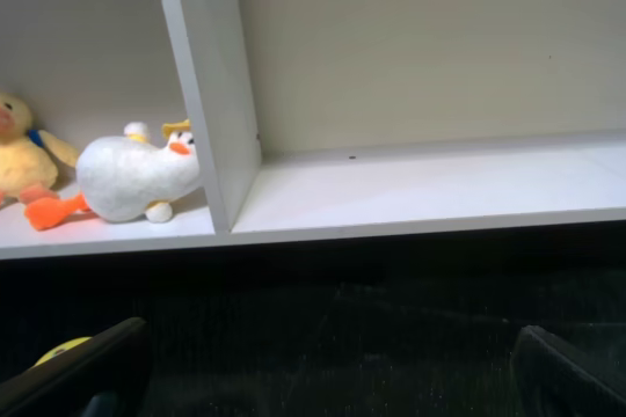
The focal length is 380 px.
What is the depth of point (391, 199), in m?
0.356
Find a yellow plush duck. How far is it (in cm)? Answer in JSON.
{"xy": [8, 154], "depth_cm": 37.9}
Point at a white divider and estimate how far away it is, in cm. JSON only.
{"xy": [204, 22], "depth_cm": 28.7}
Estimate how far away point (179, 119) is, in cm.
43.6
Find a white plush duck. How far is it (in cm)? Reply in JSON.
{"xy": [135, 175], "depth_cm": 31.4}
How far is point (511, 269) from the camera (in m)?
0.372
